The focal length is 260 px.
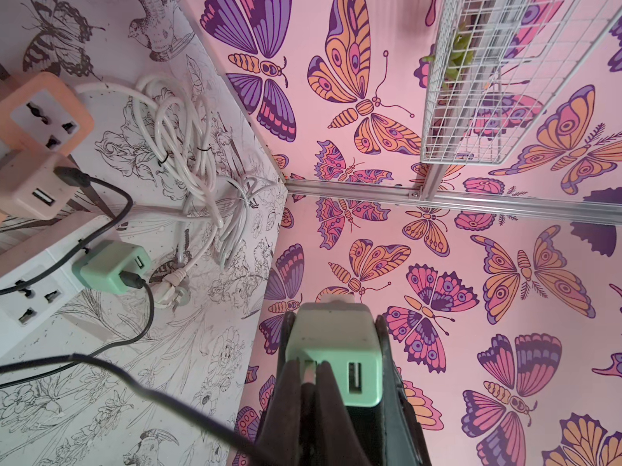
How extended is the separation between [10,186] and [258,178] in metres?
0.422

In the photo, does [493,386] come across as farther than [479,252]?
No

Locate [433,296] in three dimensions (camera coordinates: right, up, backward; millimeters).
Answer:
(312, -151, -672)

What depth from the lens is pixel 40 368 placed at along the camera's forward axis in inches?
9.54

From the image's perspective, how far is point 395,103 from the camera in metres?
0.480

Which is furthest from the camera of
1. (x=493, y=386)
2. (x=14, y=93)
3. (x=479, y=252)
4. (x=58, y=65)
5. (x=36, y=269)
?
(x=479, y=252)

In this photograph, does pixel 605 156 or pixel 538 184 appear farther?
pixel 538 184

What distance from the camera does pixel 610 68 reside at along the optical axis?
0.360m

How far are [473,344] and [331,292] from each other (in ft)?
1.172

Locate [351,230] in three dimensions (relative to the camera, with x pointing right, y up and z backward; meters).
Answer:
(0.118, 0.006, -0.772)

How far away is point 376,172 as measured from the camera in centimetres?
70.0

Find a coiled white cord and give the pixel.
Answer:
(189,162)

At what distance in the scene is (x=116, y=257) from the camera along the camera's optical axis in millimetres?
232

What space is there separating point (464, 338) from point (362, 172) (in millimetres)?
461

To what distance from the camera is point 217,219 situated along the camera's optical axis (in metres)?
0.388

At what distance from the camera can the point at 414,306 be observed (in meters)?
0.674

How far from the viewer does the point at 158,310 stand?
371mm

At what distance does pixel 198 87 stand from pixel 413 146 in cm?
44.3
